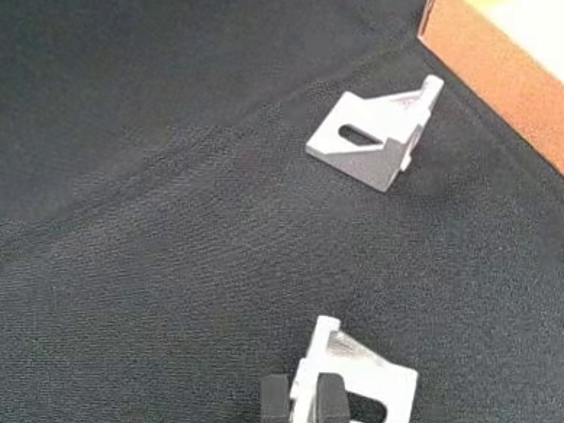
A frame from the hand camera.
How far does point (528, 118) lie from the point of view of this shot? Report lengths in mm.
approximately 251 mm
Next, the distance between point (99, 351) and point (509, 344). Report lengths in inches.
approximately 6.0 in
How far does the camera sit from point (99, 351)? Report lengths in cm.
approximately 20.7 cm
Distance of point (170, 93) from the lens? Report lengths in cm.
approximately 26.2 cm
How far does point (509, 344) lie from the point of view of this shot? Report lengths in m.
approximately 0.217 m
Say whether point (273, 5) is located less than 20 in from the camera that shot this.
yes
